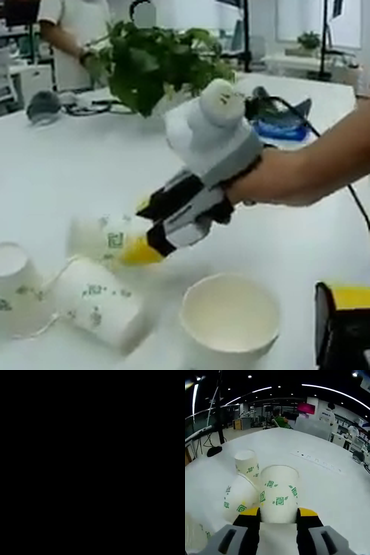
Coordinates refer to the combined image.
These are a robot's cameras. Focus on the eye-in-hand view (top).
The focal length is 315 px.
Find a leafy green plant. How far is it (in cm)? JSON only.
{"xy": [154, 59], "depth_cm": 77.5}
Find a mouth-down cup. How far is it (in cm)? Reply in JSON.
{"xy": [9, 285], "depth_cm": 24.9}
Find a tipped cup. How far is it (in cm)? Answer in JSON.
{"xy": [100, 302], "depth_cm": 25.1}
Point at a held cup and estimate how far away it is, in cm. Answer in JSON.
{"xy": [106, 238], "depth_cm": 32.1}
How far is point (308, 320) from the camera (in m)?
0.266
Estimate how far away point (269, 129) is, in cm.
79.5
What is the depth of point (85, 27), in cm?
156.9
